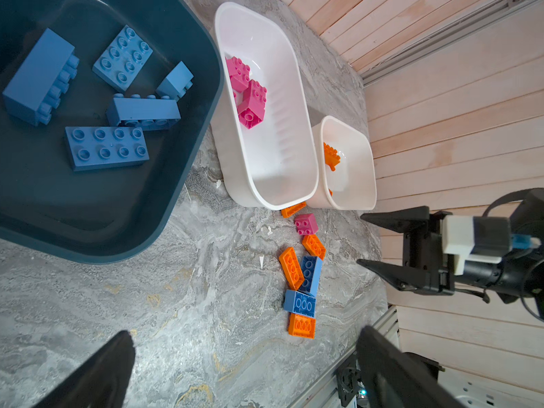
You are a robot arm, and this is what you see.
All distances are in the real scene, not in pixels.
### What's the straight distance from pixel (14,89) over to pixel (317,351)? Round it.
0.53 metres

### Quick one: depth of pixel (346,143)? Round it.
0.58 metres

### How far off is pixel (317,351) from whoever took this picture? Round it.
0.44 metres

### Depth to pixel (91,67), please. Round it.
0.21 metres

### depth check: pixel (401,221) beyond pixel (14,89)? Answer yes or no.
yes

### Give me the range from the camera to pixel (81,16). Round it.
0.20 metres

